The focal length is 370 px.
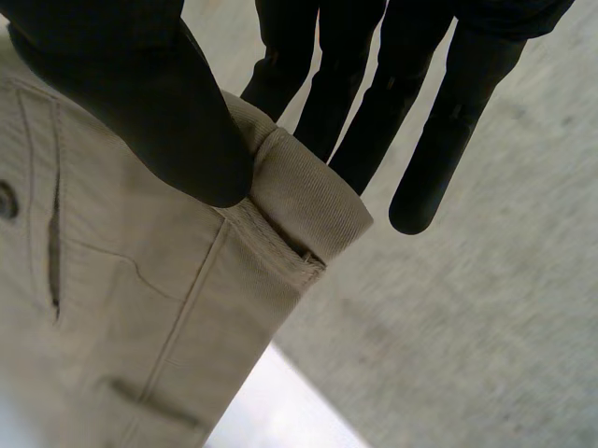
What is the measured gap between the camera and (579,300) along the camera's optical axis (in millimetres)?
529

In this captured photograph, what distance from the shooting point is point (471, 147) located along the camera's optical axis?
1.845ft

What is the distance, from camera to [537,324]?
54.9 centimetres

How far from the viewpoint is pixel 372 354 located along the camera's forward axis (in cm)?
63.8

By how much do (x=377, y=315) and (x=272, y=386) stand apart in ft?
0.690

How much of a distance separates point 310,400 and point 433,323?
24.5cm

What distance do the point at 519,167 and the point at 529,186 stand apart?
0.031 metres

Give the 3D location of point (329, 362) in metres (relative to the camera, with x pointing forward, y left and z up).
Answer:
(0.662, -0.061, -0.255)

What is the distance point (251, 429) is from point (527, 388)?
0.418 meters

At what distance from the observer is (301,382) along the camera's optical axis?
655mm

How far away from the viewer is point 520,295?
55.5 cm

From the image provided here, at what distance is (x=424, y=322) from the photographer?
23.83 inches

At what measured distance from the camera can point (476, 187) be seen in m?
0.565

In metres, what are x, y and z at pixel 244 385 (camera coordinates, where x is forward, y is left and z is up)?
(0.543, 0.076, -0.245)

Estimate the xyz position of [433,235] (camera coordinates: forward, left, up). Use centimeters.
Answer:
(59.3, -22.2, -2.4)

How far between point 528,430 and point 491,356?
0.121 meters

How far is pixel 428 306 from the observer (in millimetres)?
601

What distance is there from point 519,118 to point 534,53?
91 mm
